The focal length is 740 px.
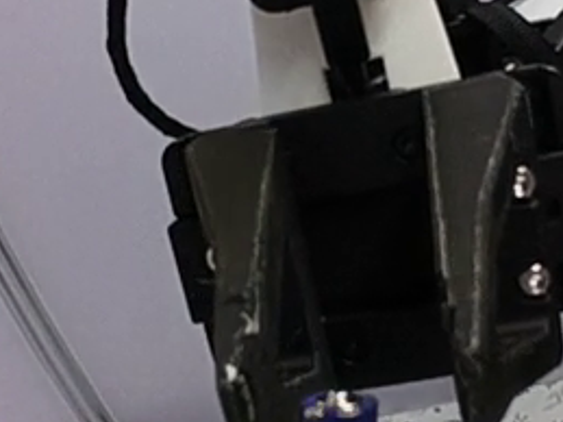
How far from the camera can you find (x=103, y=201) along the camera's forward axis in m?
0.842

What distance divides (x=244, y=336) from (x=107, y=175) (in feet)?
2.426

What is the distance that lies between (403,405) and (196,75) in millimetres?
417

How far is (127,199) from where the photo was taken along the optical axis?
831mm

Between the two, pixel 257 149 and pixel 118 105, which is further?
pixel 118 105

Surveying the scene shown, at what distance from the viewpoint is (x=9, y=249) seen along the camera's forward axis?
91.1cm

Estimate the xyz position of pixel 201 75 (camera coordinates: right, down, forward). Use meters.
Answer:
(-0.083, -0.138, 0.745)

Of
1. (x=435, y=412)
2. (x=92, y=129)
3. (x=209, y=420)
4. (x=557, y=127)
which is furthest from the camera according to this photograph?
(x=209, y=420)

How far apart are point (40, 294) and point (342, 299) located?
831 millimetres

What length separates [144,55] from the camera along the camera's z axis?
753mm

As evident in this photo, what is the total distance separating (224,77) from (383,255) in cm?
58.9

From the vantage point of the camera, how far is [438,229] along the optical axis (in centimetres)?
11.9

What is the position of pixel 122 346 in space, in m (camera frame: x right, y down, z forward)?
(-0.203, 0.174, 0.925)

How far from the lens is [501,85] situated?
0.482ft

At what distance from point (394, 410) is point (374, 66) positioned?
2.214ft

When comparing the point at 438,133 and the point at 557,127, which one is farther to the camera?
the point at 557,127

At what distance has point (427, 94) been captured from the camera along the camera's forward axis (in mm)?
151

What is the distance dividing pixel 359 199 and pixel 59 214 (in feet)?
2.479

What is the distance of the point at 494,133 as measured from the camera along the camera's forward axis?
0.441ft

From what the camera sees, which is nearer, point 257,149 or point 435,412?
point 257,149

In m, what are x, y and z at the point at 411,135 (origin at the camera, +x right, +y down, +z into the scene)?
(0.028, -0.016, 0.159)

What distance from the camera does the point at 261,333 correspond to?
0.115m

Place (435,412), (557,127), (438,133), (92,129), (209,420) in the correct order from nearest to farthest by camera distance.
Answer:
(438,133) < (557,127) < (435,412) < (92,129) < (209,420)
